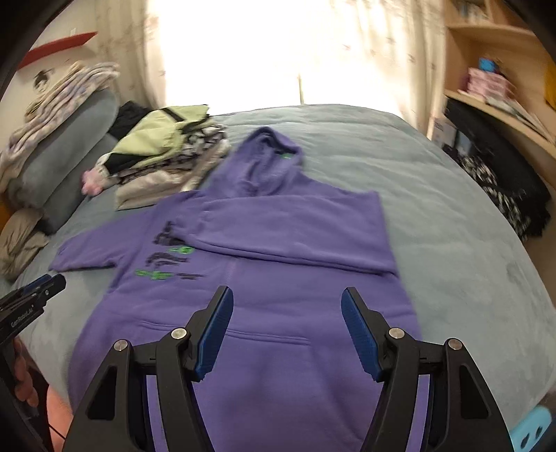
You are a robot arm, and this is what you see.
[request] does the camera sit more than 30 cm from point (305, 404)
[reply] no
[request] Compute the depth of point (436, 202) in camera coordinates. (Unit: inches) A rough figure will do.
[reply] 20 in
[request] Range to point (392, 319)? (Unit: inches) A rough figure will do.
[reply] 11 in
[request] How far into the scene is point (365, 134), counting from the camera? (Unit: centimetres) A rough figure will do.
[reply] 90 cm
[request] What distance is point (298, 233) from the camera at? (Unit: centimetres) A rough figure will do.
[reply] 42 cm
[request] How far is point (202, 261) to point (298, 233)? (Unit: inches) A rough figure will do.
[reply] 8 in
